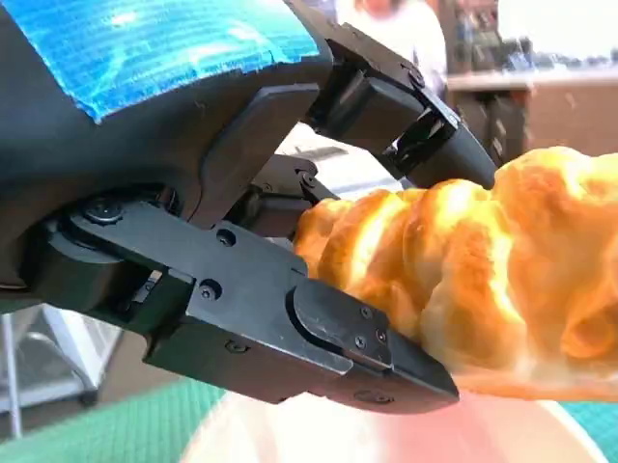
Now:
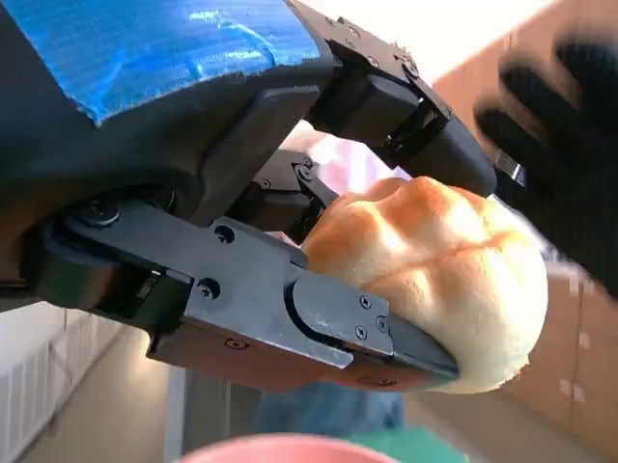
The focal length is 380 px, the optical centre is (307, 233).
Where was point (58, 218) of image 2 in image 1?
on the gripper
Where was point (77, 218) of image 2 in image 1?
on the gripper
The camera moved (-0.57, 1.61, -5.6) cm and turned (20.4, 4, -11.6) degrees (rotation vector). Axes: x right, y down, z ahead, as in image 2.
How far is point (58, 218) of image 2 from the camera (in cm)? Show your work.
In image 1: it moves with the camera, so can't triangulate
Estimated depth ≈ 5.8 cm
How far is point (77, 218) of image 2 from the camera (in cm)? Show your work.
In image 1: it moves with the camera, so can't triangulate
Estimated depth ≈ 5.8 cm
